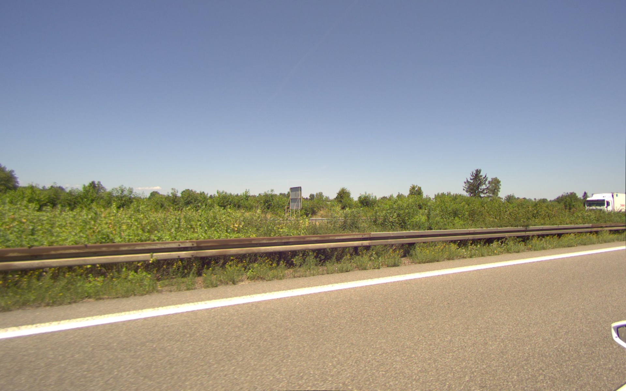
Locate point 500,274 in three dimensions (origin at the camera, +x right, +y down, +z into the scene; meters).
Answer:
(3.69, 1.47, 6.38)

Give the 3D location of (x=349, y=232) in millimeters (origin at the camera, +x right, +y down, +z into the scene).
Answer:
(785, 769, 7347)

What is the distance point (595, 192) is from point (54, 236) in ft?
208

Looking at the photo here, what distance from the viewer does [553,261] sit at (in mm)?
8036

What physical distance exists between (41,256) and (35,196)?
90.3 ft

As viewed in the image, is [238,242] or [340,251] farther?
[340,251]

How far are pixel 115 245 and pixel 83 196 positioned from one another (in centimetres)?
2884

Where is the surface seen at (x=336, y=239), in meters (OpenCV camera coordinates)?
(0.49, 0.91, 7.32)

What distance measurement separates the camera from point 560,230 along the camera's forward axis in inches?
505

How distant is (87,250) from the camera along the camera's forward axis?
488 cm

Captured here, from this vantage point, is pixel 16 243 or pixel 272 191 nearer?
pixel 16 243

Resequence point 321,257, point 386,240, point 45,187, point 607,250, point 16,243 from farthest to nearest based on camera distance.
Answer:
point 45,187
point 607,250
point 386,240
point 321,257
point 16,243

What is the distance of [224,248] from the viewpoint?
5.96m

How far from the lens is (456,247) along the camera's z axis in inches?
348

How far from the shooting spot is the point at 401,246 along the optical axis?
29.1 feet

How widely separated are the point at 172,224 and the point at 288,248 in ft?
7.39

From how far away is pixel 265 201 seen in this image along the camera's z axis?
3601 centimetres

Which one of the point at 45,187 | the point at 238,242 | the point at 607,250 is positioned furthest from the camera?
the point at 45,187

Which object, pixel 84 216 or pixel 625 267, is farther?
pixel 625 267

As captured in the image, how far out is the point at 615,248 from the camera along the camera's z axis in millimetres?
10620

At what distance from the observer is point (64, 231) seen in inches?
223

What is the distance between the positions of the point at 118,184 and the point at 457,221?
99.8ft

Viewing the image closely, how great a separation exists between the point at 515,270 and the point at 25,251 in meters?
8.74
